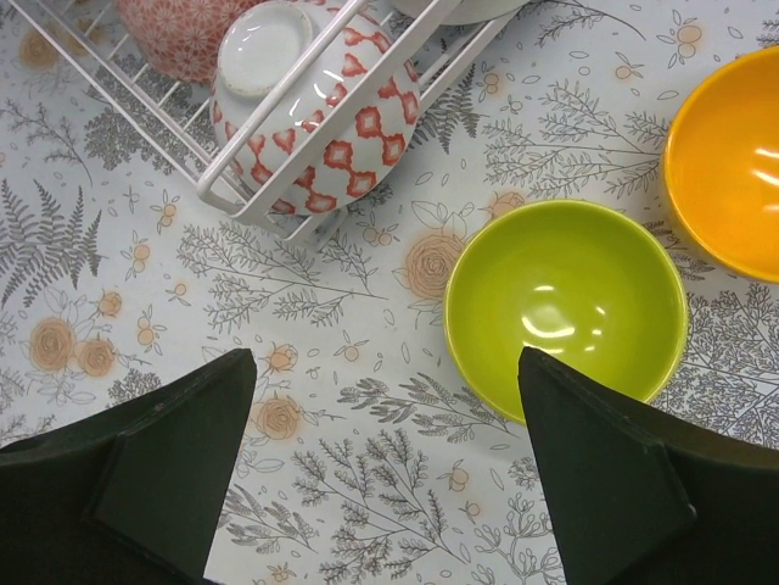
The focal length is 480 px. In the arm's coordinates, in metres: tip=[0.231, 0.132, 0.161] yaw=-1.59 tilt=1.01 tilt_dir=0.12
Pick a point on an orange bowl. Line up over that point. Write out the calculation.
Orange bowl: at (721, 159)
Where the gripper would land: (439, 358)
Offset right in the image: about 0.156 m
Offset up in the image: about 0.108 m
Image right, in the arm's axes = (cos(yaw), sin(yaw)) = (cos(-1.59), sin(-1.59)) = (-0.019, -1.000)
Image up, in the arm's axes = (-sin(yaw), cos(yaw)) = (1.000, -0.019)
Move = offset right * image right + offset up * image up = 0.156 * (-0.019, -1.000) + 0.108 * (1.000, -0.019) = (0.105, -0.158) m
Target = tip + move = (0.231, 0.132) + (0.105, -0.158) = (0.336, -0.026) m
Distance to move = sqrt(0.105^2 + (-0.158)^2) = 0.190 m
Lined up before moving (within 0.02 m)? 0.190 >= 0.02, so no
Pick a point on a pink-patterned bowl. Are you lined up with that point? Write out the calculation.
Pink-patterned bowl: at (179, 33)
Where the gripper would land: (439, 358)
Offset right in the image: about -0.132 m
Offset up in the image: about 0.176 m
Image right, in the arm's axes = (cos(yaw), sin(yaw)) = (cos(-1.59), sin(-1.59)) = (-0.019, -1.000)
Image up, in the arm's axes = (-sin(yaw), cos(yaw)) = (1.000, -0.019)
Move = offset right * image right + offset up * image up = -0.132 * (-0.019, -1.000) + 0.176 * (1.000, -0.019) = (0.179, 0.129) m
Target = tip + move = (0.231, 0.132) + (0.179, 0.129) = (0.410, 0.261) m
Distance to move = sqrt(0.179^2 + 0.129^2) = 0.221 m
Lined up (within 0.02 m)? 0.221 >= 0.02, so no
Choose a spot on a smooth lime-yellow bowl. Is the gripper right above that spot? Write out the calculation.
Smooth lime-yellow bowl: at (566, 279)
Where the gripper would land: (439, 358)
Offset right in the image: about 0.071 m
Offset up in the image: about 0.042 m
Image right, in the arm's axes = (cos(yaw), sin(yaw)) = (cos(-1.59), sin(-1.59)) = (-0.019, -1.000)
Image up, in the arm's axes = (-sin(yaw), cos(yaw)) = (1.000, -0.019)
Move = offset right * image right + offset up * image up = 0.071 * (-0.019, -1.000) + 0.042 * (1.000, -0.019) = (0.041, -0.072) m
Target = tip + move = (0.231, 0.132) + (0.041, -0.072) = (0.272, 0.060) m
Distance to move = sqrt(0.041^2 + (-0.072)^2) = 0.083 m
Lined up (within 0.02 m)? 0.083 >= 0.02, so no
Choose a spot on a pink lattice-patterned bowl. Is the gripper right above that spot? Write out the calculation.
Pink lattice-patterned bowl: at (269, 37)
Where the gripper would land: (439, 358)
Offset right in the image: about -0.065 m
Offset up in the image: about 0.146 m
Image right, in the arm's axes = (cos(yaw), sin(yaw)) = (cos(-1.59), sin(-1.59)) = (-0.019, -1.000)
Image up, in the arm's axes = (-sin(yaw), cos(yaw)) = (1.000, -0.019)
Move = offset right * image right + offset up * image up = -0.065 * (-0.019, -1.000) + 0.146 * (1.000, -0.019) = (0.147, 0.062) m
Target = tip + move = (0.231, 0.132) + (0.147, 0.062) = (0.378, 0.194) m
Distance to move = sqrt(0.147^2 + 0.062^2) = 0.160 m
Lined up (within 0.02 m)? 0.160 >= 0.02, so no
